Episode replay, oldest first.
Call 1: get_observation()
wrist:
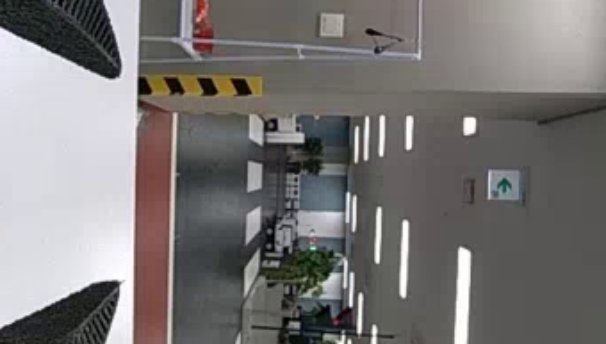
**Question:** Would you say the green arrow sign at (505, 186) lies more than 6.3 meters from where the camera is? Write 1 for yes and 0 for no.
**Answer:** 0

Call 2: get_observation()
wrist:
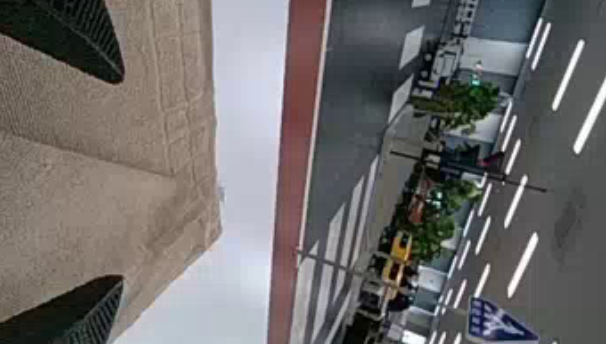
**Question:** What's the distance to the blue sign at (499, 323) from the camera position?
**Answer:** Roughly 3.07 meters.

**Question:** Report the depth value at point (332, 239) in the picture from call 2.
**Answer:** Roughly 5.17 meters.

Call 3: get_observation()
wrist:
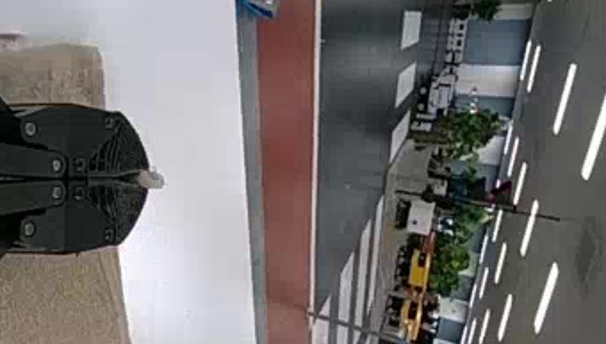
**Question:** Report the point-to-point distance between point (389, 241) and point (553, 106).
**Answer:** Roughly 4.45 meters.

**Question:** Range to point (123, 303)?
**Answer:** Roughly 0.28 meters.

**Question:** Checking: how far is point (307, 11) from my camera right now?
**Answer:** Roughly 2.61 meters.

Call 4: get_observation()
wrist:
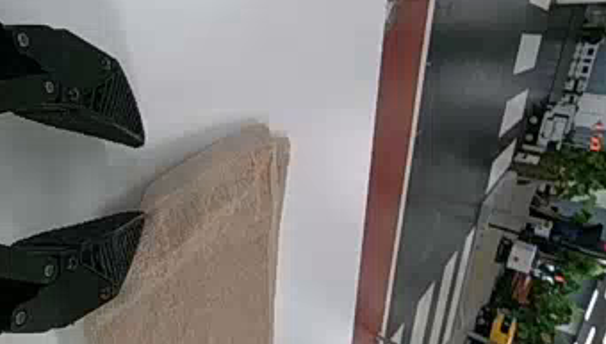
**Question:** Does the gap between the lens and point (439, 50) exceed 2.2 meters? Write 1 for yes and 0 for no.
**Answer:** 1

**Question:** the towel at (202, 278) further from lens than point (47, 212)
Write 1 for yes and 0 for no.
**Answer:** 1

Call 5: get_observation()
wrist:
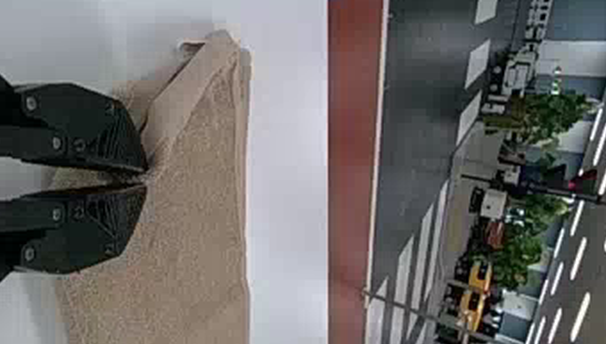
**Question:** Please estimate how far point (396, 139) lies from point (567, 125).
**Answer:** Roughly 6.48 meters.

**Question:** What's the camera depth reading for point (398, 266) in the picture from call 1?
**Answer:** Roughly 6.98 meters.

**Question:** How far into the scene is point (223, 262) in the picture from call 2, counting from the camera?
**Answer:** Roughly 0.52 meters.

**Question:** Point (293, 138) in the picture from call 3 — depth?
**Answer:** Roughly 2.77 meters.

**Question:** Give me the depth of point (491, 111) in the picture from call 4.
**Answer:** Roughly 5.15 meters.

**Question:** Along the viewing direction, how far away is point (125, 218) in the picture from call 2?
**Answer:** Roughly 0.30 meters.

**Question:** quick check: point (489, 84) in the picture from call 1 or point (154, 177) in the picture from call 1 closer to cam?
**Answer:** Point (489, 84) in the picture from call 1.

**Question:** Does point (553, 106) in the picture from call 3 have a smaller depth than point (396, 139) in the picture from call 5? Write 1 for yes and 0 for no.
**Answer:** 0

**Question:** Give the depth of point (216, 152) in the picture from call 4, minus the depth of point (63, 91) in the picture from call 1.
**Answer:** -0.14 meters.

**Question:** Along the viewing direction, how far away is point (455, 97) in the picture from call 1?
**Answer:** Roughly 2.17 meters.

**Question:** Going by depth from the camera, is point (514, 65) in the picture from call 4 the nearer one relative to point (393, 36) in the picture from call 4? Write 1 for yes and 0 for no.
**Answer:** 0

